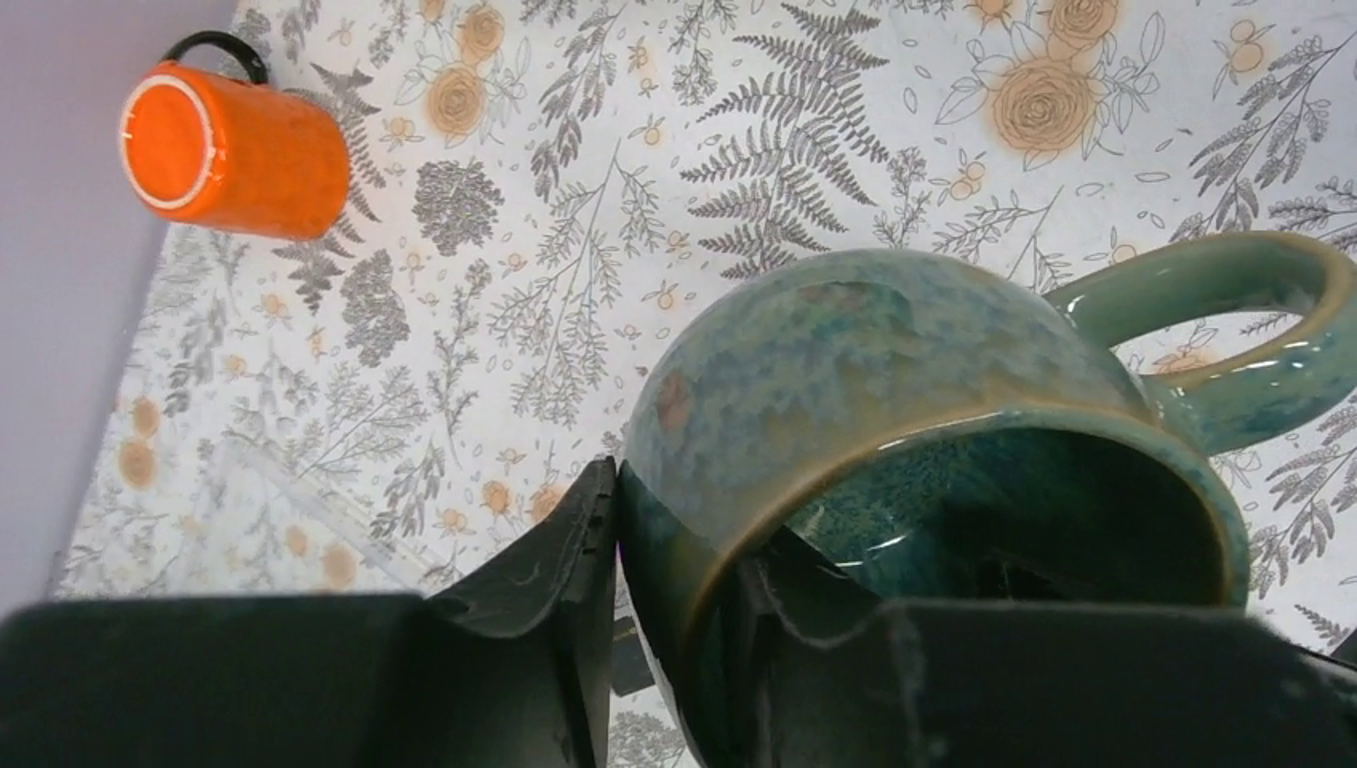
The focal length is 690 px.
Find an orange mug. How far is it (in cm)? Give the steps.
Position in the image: (232, 151)
Edge pixels: (178, 220), (286, 95)
Span in the image = √((286 − 178)² + (220 − 95)²) = 165 px
Real span ≈ 9.5 cm
Distance = focal length × real span / span in the image = 690 × 9.5 / 165 = 39.7 cm
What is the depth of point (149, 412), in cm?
51.8
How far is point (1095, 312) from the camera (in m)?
0.130
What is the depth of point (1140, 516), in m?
0.129
